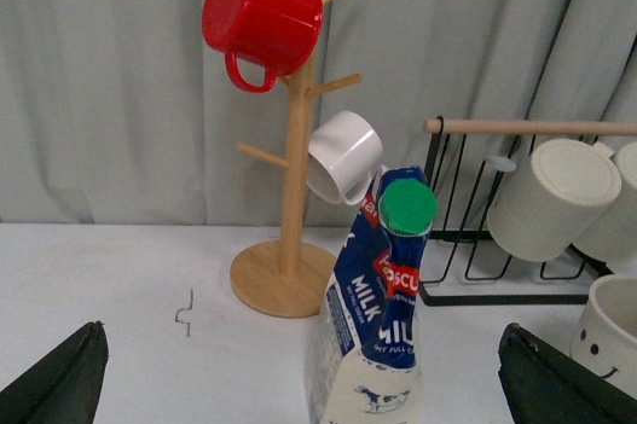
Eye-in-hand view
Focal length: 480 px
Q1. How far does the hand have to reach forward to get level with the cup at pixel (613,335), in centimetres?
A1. roughly 18.5 centimetres

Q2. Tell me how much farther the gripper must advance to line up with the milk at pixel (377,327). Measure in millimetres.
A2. roughly 139 millimetres

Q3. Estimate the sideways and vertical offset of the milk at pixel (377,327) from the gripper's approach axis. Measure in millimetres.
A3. 67 millimetres right and 125 millimetres down

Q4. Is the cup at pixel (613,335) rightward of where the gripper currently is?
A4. yes

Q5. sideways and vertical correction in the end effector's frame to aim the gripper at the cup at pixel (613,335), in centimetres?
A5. 25.7 centimetres right and 17.5 centimetres down

